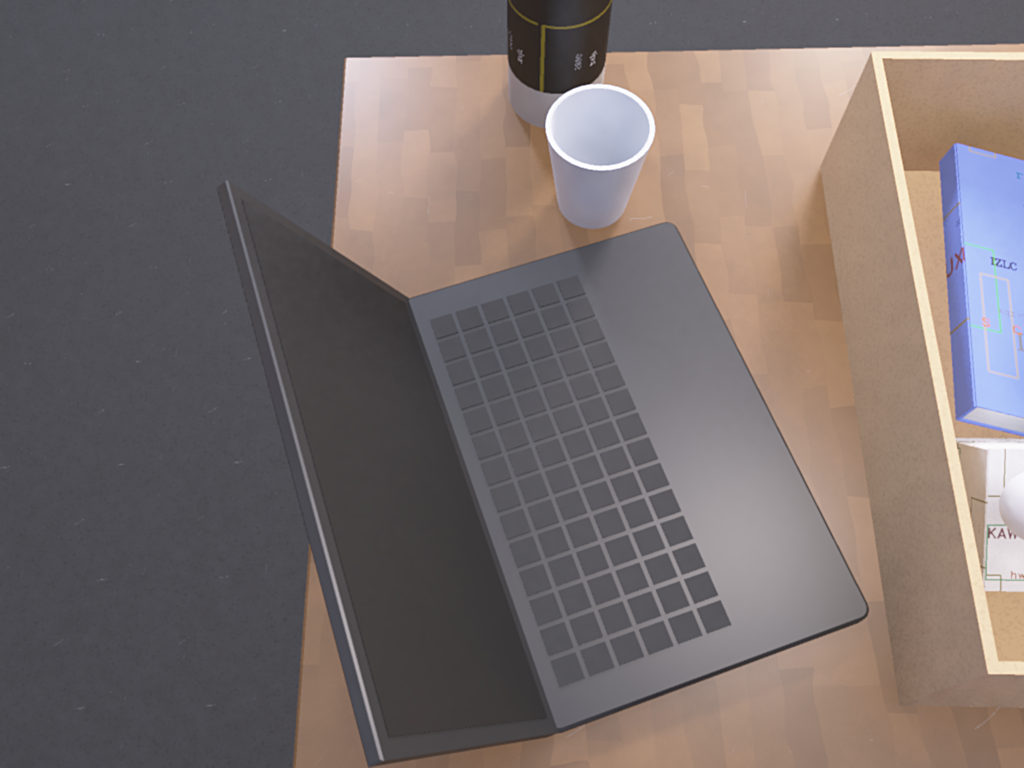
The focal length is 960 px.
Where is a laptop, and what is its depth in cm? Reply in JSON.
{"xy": [531, 485], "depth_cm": 61.9}
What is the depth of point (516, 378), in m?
0.652
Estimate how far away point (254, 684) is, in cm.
121.3
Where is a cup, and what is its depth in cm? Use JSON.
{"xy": [597, 140], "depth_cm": 71.0}
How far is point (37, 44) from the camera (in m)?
1.683
